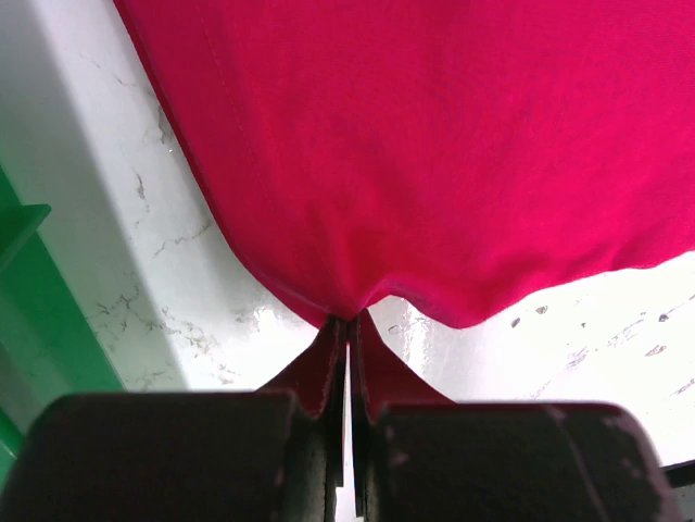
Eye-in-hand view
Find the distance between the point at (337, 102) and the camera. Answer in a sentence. The point at (337, 102) appears at a camera distance of 11.4 cm.
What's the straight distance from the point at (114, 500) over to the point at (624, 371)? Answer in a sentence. The actual distance between the point at (114, 500) and the point at (624, 371) is close to 25.3 cm.
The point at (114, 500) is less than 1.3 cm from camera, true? No.
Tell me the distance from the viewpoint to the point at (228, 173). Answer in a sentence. The distance from the camera to the point at (228, 173) is 11.8 cm.
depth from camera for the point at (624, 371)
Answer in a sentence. Measured from the camera, the point at (624, 371) is 22.1 cm away.
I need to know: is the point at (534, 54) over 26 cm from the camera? No.
